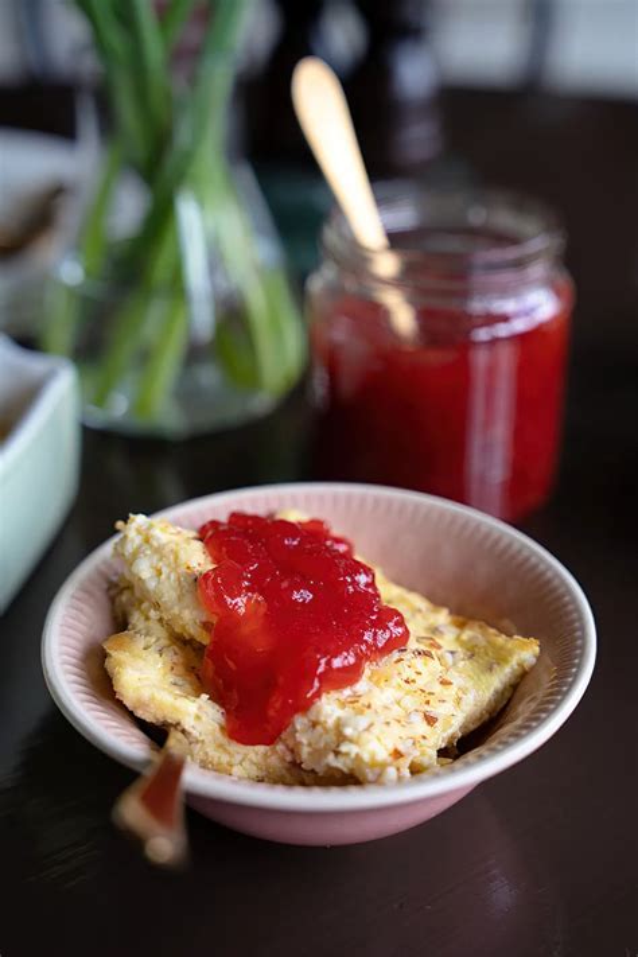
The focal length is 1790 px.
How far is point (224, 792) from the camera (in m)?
0.434
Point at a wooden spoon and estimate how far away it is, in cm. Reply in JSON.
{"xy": [347, 172], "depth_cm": 61.7}
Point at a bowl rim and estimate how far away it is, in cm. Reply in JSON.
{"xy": [329, 793], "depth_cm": 43.6}
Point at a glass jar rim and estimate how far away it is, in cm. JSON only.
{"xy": [451, 240], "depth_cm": 65.2}
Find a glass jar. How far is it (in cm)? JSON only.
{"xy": [444, 347], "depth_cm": 59.7}
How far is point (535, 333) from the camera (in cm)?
60.3
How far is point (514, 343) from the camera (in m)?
0.600
